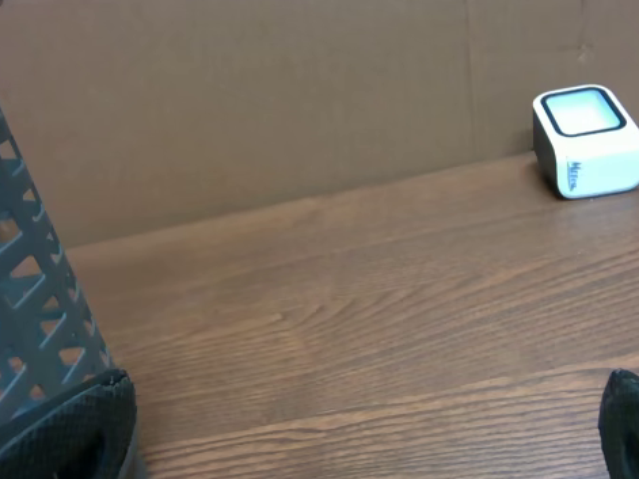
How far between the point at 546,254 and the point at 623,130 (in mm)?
173

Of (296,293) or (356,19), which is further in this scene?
(356,19)

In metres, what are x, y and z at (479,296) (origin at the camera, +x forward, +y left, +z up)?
(0.366, -0.137, -0.049)

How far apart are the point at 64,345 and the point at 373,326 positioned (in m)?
0.224

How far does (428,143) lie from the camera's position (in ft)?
1.979

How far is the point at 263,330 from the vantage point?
40.1 cm

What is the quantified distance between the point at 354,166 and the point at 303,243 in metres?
0.165

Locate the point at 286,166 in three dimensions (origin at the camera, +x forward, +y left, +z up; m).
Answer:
(0.631, 0.044, 0.104)

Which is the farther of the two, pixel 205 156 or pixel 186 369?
pixel 205 156

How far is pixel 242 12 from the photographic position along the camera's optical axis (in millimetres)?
543

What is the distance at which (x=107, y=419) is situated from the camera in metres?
0.088

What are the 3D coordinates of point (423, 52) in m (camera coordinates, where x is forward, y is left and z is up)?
(0.549, -0.134, 0.239)

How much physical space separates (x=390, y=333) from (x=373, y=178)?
1.053 ft

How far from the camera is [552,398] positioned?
10.44 inches

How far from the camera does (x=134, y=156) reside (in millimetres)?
639

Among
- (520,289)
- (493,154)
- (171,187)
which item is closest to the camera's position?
(520,289)

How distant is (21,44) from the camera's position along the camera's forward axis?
57.7 cm

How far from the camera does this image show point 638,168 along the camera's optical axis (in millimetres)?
432

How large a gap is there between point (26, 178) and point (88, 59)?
0.445 m

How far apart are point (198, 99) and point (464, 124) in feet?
1.175

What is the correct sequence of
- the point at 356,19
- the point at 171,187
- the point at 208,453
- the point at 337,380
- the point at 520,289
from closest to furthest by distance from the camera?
the point at 208,453 < the point at 337,380 < the point at 520,289 < the point at 356,19 < the point at 171,187

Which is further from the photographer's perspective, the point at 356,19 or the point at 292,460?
the point at 356,19

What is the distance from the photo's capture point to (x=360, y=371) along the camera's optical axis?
0.329 meters
